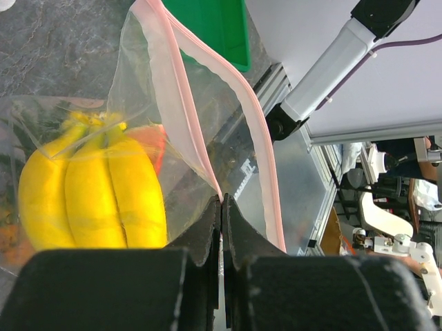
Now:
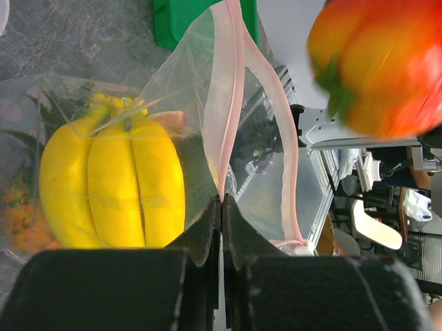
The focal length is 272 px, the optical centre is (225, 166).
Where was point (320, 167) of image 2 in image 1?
[321, 162]
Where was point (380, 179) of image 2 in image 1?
[385, 171]
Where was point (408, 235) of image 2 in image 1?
[420, 225]
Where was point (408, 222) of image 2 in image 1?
[419, 212]
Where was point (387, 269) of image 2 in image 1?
on the gripper
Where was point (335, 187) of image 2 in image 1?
[339, 182]
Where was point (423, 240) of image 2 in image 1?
[436, 229]
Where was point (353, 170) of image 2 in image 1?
[358, 163]
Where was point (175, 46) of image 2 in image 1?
hidden
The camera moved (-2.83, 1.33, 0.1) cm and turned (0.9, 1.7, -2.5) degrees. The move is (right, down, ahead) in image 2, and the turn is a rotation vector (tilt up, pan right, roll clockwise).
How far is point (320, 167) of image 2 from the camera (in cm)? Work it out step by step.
Match in image 1: (321, 162)
Lens distortion: small
Without the rotation = (321, 162) rotated by (-0.9, -1.7, 2.5) degrees = (312, 170)
Disparity in x = 312 − 320 = -8 px, too small to triangulate
Depth ≈ 101.2 cm
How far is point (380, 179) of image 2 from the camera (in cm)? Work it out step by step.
Match in image 1: (385, 171)
Lens distortion: small
Without the rotation = (385, 171) rotated by (-0.9, -1.7, 2.5) degrees = (374, 182)
Disparity in x = 374 − 380 = -6 px, too small to triangulate
Depth ≈ 145.2 cm
